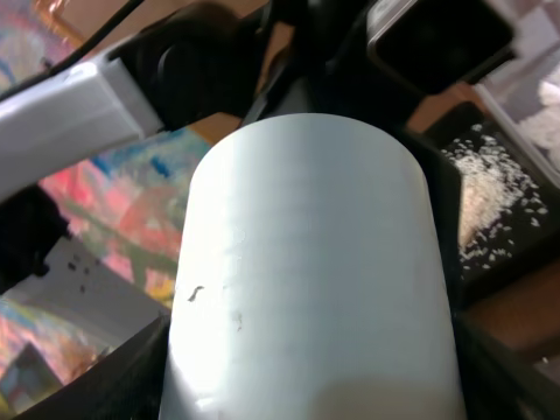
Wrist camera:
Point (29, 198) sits 35 cm from the camera.
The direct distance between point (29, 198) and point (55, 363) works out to 150 cm.
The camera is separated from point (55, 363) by 155 cm.
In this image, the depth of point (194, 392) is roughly 7 cm.
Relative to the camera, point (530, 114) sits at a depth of 44 cm.
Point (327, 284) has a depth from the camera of 7 cm.
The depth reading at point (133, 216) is 112 cm.
